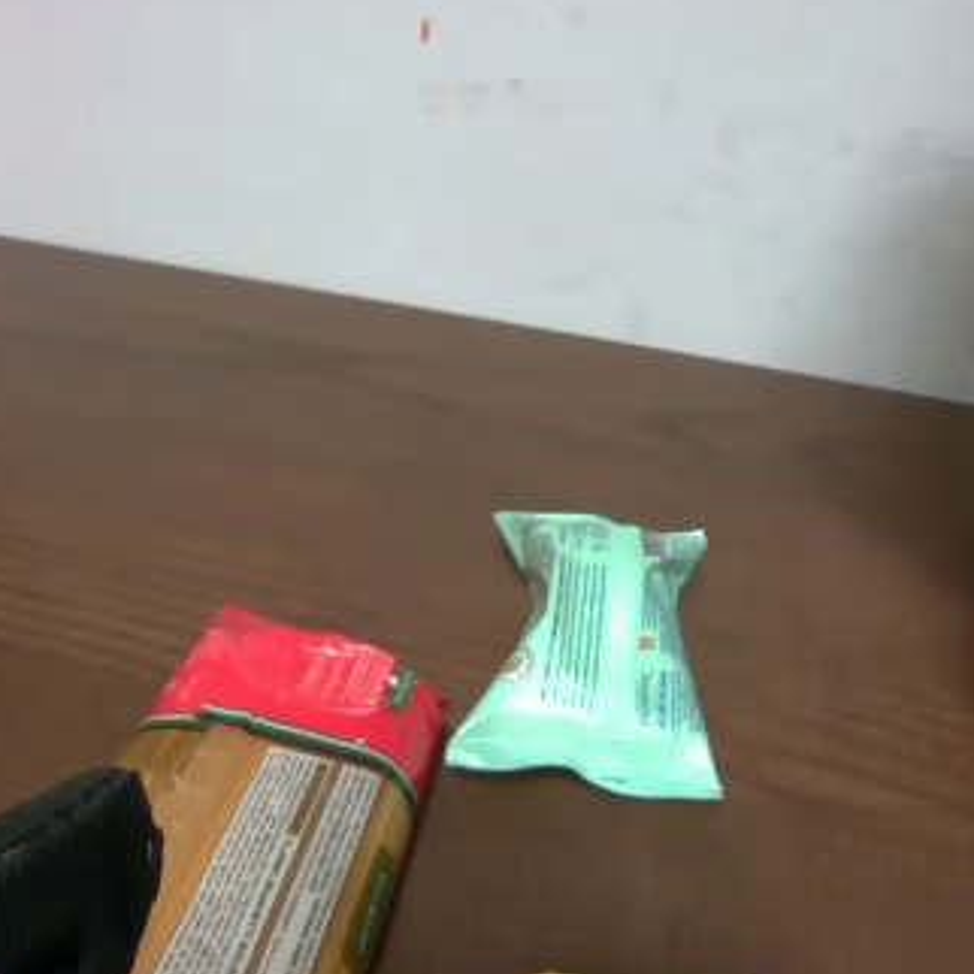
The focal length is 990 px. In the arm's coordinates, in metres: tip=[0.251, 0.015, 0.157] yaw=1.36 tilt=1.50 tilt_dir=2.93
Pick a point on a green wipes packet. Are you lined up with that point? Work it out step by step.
Green wipes packet: at (588, 706)
Spot straight below the gripper: below the picture
Gap right in the picture ≈ 0.010 m
Gap up in the picture ≈ 0.170 m
Picture right, in the arm's axes = (cos(yaw), sin(yaw)) = (cos(1.36), sin(1.36)) = (0.209, 0.978)
Picture up, in the arm's axes = (-sin(yaw), cos(yaw)) = (-0.978, 0.209)
Move = gap right * picture right + gap up * picture up = 0.010 * (0.209, 0.978) + 0.170 * (-0.978, 0.209) = (-0.164, 0.045) m
New position = tip + move = (0.251, 0.015) + (-0.164, 0.045) = (0.087, 0.060) m
Length of the move = sqrt((-0.164)^2 + 0.045^2) = 0.170 m
Lined up (within 0.02 m)? 0.170 >= 0.02, so no
